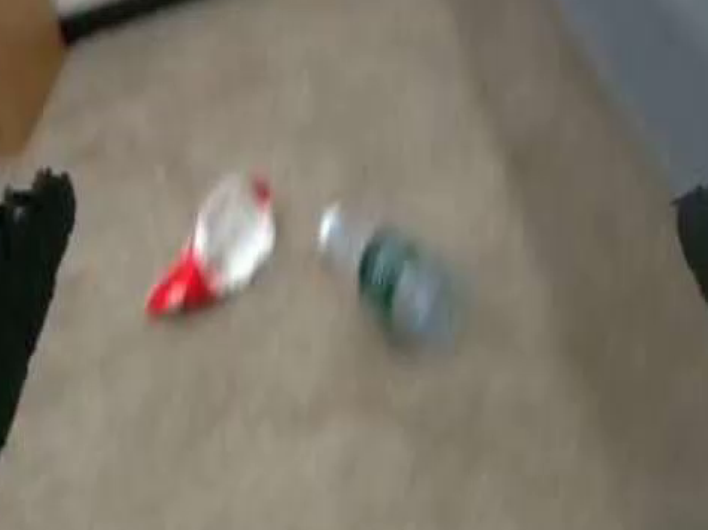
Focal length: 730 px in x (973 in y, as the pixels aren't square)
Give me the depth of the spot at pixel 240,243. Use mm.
778 mm, roughly.
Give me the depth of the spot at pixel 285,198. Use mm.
856 mm, roughly.
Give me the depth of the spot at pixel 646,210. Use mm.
708 mm, roughly.
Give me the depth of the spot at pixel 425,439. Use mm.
594 mm, roughly.
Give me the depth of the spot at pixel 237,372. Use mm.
684 mm, roughly.
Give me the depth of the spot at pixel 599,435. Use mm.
563 mm, roughly.
